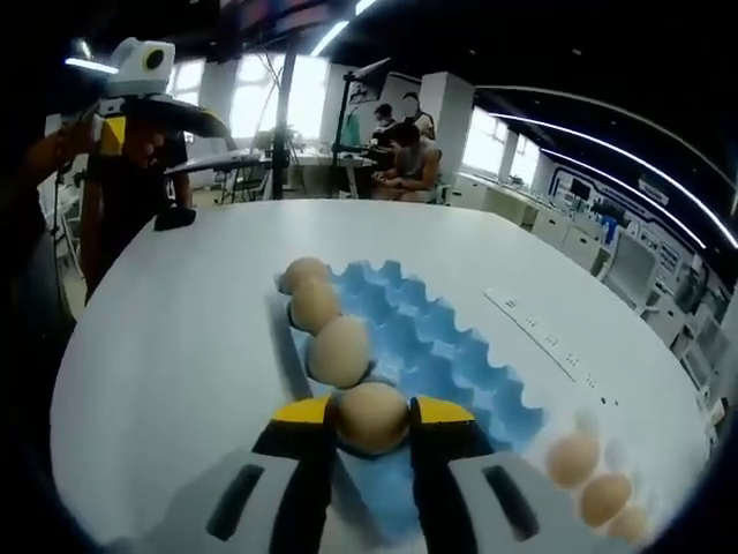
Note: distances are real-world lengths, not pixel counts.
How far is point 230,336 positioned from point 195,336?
3.7 centimetres

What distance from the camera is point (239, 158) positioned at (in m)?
0.478

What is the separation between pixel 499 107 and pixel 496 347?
19.734 feet

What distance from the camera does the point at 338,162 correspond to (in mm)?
1817

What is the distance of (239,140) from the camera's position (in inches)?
124.39

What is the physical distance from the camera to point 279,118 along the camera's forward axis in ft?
1.915

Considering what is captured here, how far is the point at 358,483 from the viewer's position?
3.56 inches

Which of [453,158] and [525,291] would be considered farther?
[453,158]

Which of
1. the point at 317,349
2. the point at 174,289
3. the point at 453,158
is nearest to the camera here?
the point at 317,349

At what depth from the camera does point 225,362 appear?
6.54 inches

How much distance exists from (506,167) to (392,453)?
7.177 metres

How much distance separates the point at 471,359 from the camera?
185 mm

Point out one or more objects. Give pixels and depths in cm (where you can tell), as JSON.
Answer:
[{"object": "white tray", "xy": [600, 456]}, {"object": "table", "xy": [173, 346], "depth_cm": 16.0}, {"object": "blue moulded egg tray", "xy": [444, 346], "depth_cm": 17.3}, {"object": "brown egg", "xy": [370, 416], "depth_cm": 10.6}]

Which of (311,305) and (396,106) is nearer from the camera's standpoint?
(311,305)

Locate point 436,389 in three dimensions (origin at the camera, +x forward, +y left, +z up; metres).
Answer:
(0.156, -0.045, -0.074)

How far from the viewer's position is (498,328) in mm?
265

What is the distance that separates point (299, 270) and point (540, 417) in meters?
0.234

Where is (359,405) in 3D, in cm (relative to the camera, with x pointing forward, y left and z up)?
(11.1, 0.6, -6.1)
